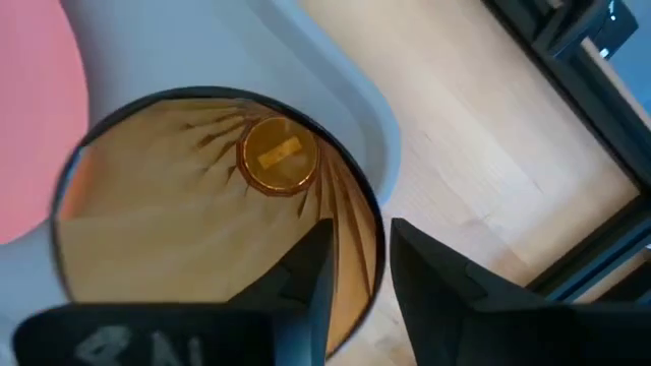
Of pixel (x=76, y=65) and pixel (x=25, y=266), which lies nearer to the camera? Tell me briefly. Pixel (x=76, y=65) is closer to the camera.
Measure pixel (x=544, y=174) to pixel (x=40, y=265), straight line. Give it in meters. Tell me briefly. 0.404 m or so.
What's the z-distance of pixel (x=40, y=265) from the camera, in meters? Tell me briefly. That's 0.259 m.
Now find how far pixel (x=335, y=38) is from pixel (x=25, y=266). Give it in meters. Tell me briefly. Close to 0.297 m.
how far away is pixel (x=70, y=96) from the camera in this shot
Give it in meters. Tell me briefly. Approximately 0.221 m.
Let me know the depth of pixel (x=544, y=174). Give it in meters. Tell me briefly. Depth: 0.254 m.
